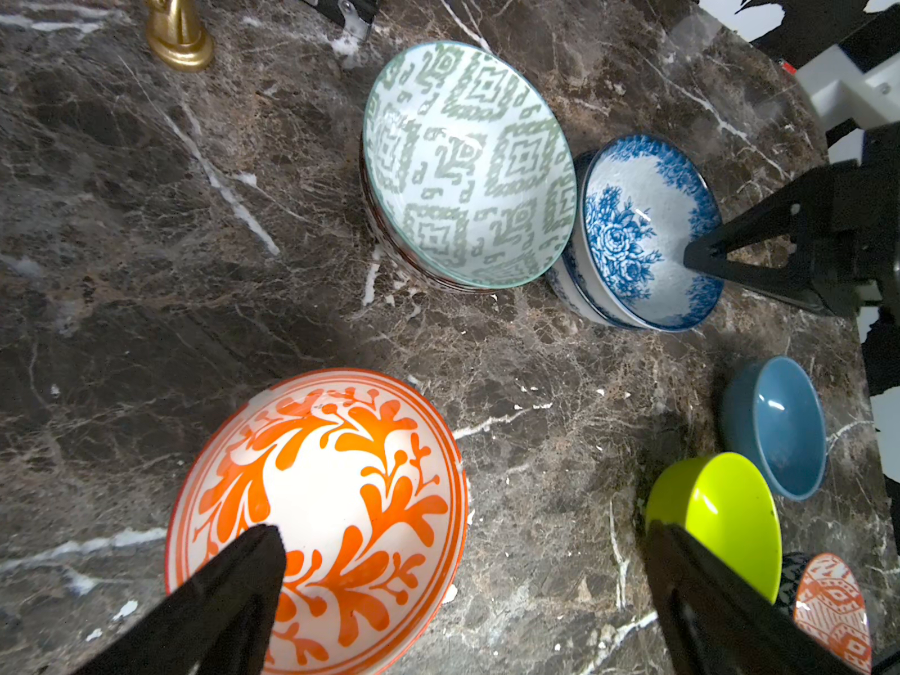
From the end effector fingertips to the blue-floral bowl located at (647,202) it is 25.6 cm.
From the end effector fingertips to the pale patterned bowl located at (467,153) it is 20.2 cm.
From the end effector fingertips to the orange-patterned bowl located at (336,460) it is 11.9 cm.
